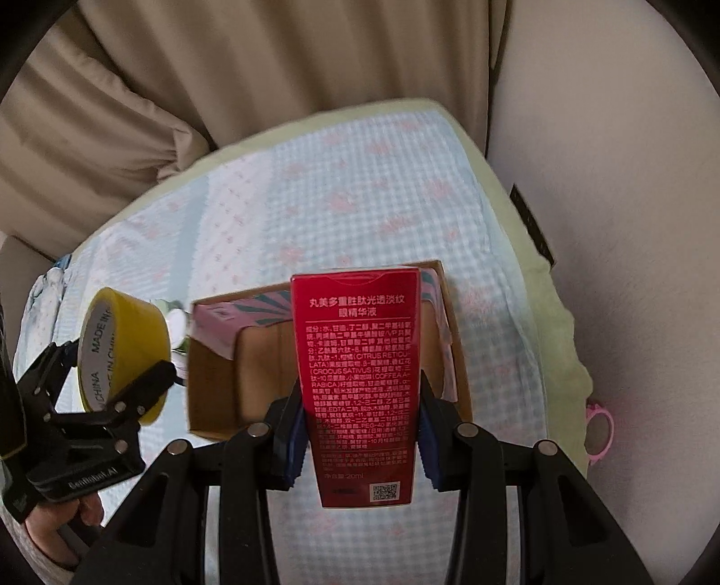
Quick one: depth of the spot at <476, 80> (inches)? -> about 18.9 inches
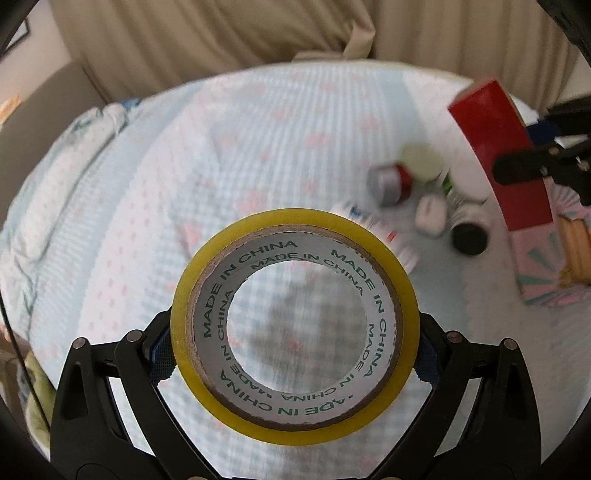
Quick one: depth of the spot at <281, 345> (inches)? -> about 8.2 inches
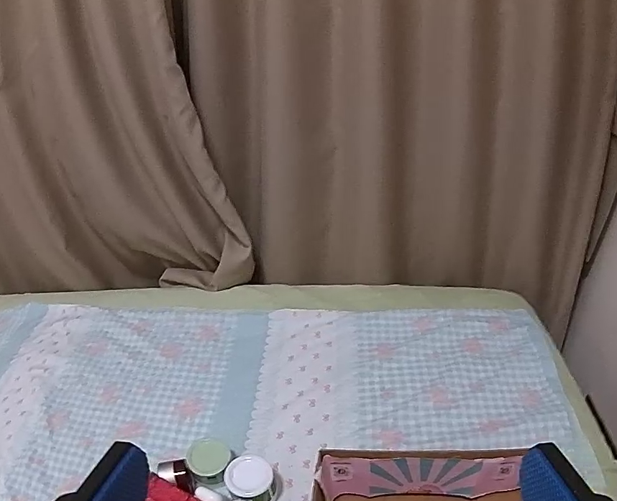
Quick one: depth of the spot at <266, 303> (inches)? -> about 37.0 inches
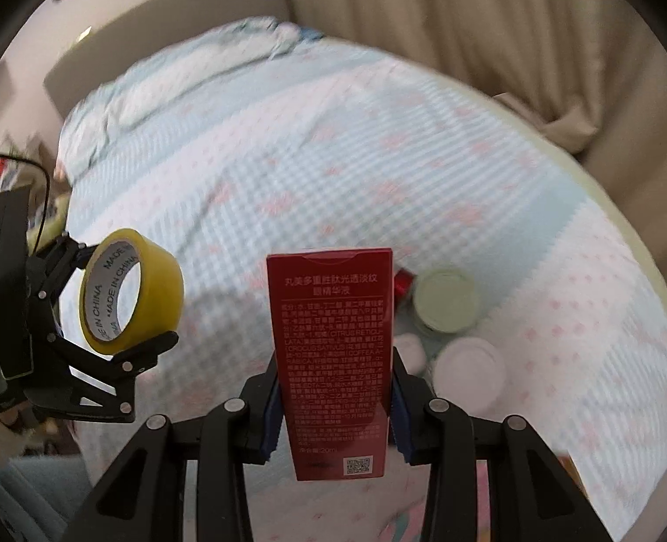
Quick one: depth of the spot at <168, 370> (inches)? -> about 10.0 inches
